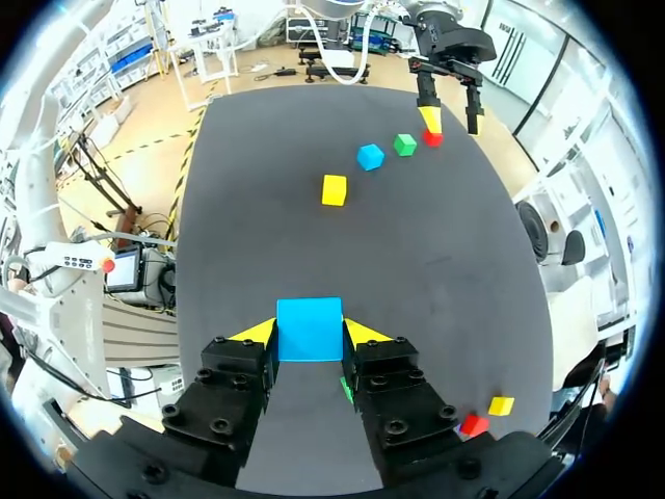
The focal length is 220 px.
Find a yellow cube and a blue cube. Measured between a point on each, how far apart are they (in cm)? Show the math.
Yellow cube: at (334, 182), depth ≈ 29.2 cm
Blue cube: at (370, 155), depth ≈ 32.4 cm
Offset in the image plane ≈ 8.4 cm
Depth offset = 32.4 − 29.2 = 3.2 cm
Total distance = √(offset in the image plane² + depth offset²) = √(8.4² + 3.2²) = 9.0 cm
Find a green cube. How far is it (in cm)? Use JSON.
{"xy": [405, 145], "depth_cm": 34.7}
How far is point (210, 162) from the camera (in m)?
0.335
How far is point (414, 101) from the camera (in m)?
0.478
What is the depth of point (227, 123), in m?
0.382
